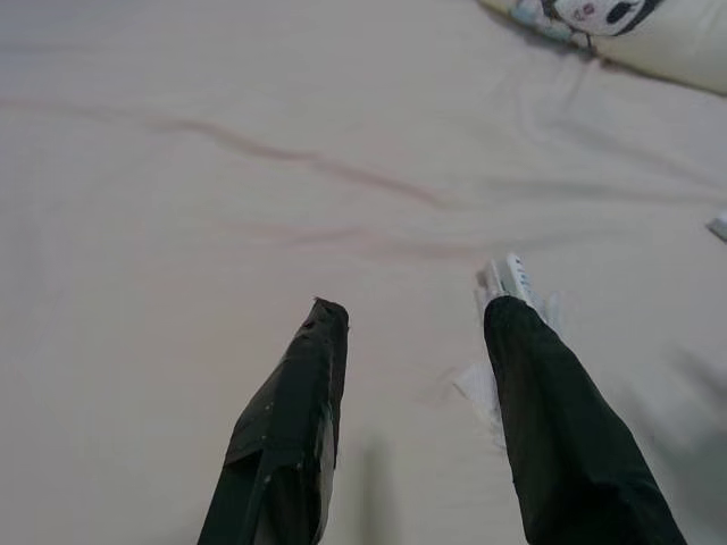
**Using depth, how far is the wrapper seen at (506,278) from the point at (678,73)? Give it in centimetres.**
roughly 35.3 centimetres

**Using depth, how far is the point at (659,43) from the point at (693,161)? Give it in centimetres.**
roughly 15.6 centimetres

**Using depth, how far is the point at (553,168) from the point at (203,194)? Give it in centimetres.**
roughly 30.3 centimetres

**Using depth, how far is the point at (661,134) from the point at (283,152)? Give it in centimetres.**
roughly 35.5 centimetres

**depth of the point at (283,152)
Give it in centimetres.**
It's roughly 42.5 centimetres from the lens.

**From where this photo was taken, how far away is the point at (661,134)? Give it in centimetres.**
I'd say 43.2 centimetres.

